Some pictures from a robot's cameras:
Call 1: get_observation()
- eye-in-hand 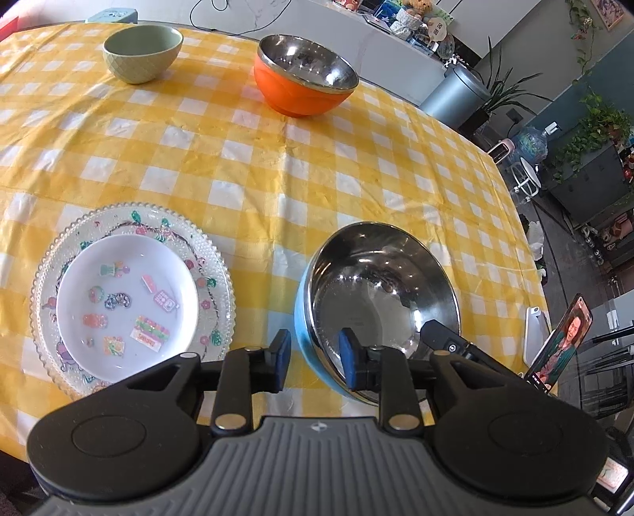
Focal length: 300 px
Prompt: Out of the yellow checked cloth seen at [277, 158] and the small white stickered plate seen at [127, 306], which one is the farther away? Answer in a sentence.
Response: The yellow checked cloth is further away.

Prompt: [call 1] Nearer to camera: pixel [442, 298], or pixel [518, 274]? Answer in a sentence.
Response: It's pixel [442, 298].

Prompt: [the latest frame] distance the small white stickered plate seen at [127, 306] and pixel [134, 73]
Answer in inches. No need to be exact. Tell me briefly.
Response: Around 10 inches, point to point.

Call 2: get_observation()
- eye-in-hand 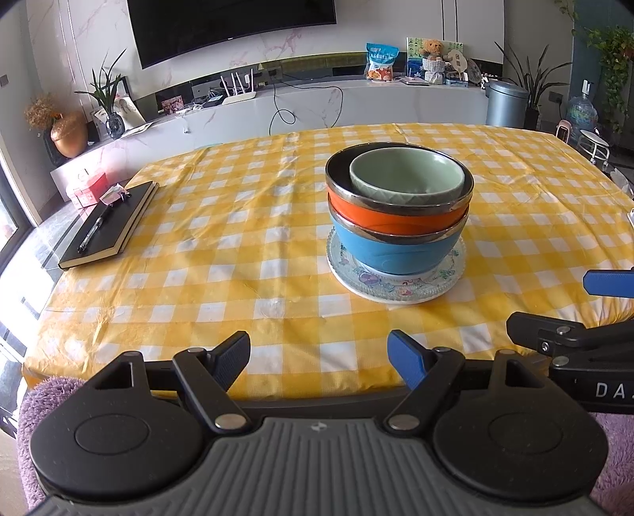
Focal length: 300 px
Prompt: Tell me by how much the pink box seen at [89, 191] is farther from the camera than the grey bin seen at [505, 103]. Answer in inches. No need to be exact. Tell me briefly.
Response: Around 8 inches, I think.

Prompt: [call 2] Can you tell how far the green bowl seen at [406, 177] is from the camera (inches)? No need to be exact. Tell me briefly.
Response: Somewhere near 11 inches.

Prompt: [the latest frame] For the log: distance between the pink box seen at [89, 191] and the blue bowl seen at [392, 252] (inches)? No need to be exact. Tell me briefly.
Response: approx 81 inches

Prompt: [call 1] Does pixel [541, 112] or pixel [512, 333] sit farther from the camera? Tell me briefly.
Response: Pixel [541, 112].

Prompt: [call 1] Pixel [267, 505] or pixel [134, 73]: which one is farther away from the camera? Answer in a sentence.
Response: It would be pixel [134, 73].

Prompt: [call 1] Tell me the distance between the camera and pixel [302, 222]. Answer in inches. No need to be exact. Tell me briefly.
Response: Close to 11 inches.

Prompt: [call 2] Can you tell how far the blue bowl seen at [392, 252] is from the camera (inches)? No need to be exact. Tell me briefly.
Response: Roughly 9 inches.

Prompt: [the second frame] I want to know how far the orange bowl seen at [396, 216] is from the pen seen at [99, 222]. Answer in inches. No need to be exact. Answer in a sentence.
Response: That's roughly 20 inches.

